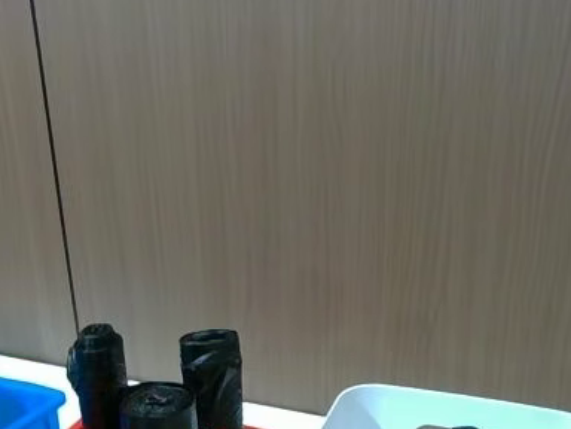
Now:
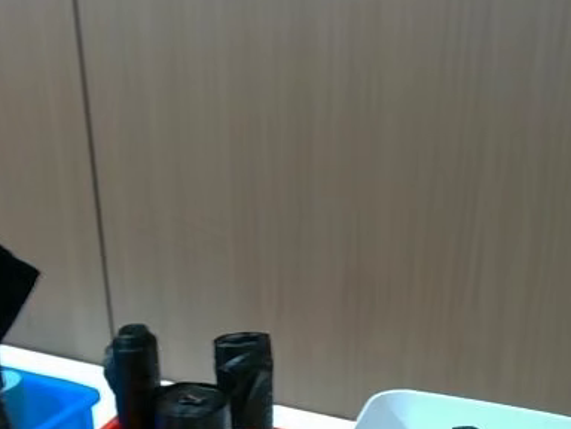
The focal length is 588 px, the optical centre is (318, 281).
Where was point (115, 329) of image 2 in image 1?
[79, 329]
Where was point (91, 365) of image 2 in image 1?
[55, 367]
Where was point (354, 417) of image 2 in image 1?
[324, 413]
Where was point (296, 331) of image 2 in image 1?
[265, 327]
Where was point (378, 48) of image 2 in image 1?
[343, 40]
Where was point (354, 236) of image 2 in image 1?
[322, 230]
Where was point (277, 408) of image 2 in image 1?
[246, 406]
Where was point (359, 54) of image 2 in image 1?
[324, 46]
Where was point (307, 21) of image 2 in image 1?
[271, 13]
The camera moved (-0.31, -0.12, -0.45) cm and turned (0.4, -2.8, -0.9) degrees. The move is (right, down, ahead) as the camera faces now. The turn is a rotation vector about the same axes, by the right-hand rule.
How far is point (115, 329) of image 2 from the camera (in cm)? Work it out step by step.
Match in image 1: (79, 329)
Lens distortion: small
With the camera's turn undone = (79, 329) rotated by (-0.4, 2.8, 0.9) degrees = (111, 329)
Shift in x = 111 − 115 = -4 px, too small to triangulate
Depth ≈ 75.0 cm
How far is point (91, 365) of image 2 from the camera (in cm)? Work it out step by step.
Match in image 1: (55, 367)
Lens distortion: small
With the camera's turn undone = (55, 367) rotated by (-0.4, 2.8, 0.9) degrees = (87, 366)
Shift in x = 87 − 91 = -4 px, too small to triangulate
Depth ≈ 77.4 cm
